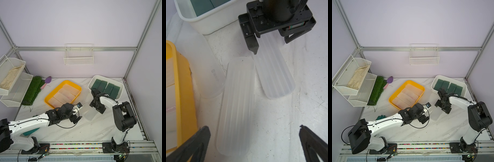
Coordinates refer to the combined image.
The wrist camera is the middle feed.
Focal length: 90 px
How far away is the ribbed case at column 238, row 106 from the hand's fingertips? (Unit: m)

approx 0.144 m

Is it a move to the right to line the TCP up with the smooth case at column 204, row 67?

No.

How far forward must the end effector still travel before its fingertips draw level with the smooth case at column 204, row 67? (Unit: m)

About 0.203 m, forward only.

